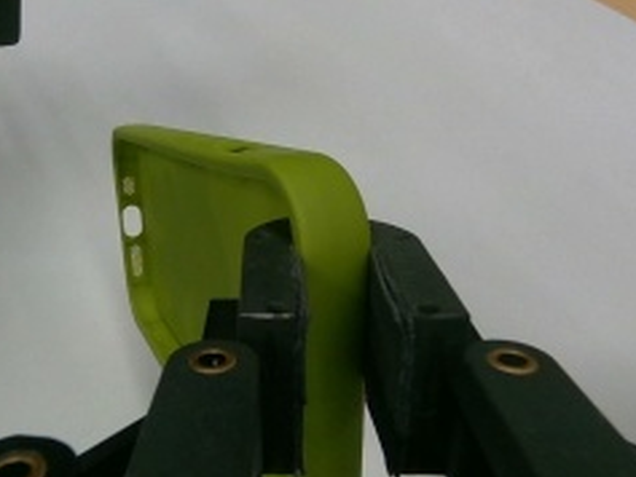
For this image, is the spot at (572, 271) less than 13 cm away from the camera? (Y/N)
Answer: N
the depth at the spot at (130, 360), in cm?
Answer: 27.6 cm
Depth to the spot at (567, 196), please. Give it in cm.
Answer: 32.6 cm
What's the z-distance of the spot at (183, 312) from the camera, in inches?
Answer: 8.7 in
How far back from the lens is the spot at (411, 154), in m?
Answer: 0.350 m
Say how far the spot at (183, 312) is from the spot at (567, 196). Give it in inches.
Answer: 8.7 in
